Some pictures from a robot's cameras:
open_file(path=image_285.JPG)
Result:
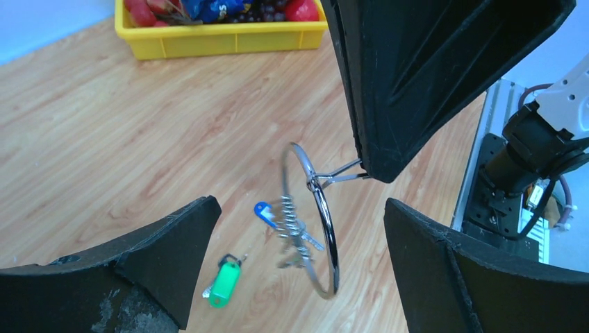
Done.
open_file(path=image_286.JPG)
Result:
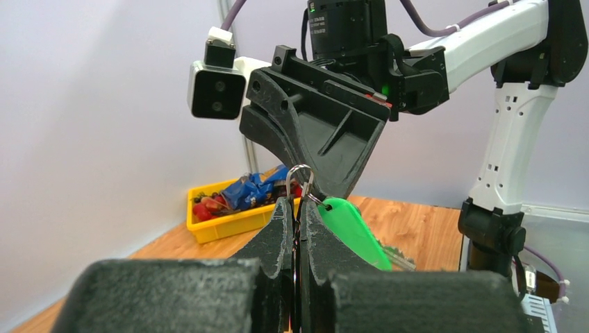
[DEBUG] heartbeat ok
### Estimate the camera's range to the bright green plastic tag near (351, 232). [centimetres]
14.2 cm

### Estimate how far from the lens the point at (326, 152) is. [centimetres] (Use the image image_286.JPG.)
17.7 cm

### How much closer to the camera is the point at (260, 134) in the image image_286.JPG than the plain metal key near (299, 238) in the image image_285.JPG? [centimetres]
13.7 cm

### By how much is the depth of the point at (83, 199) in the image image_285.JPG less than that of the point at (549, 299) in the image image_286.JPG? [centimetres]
12.2 cm

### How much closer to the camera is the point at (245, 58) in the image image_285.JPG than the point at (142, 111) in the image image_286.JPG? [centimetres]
20.6 cm

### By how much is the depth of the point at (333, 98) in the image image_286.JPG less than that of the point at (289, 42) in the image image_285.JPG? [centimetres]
37.2 cm

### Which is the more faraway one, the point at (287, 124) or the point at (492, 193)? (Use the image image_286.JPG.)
the point at (492, 193)

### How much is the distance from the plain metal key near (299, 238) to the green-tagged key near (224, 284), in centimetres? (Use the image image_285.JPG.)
9.8 cm

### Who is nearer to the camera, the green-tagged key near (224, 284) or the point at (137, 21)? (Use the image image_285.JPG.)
the green-tagged key near (224, 284)

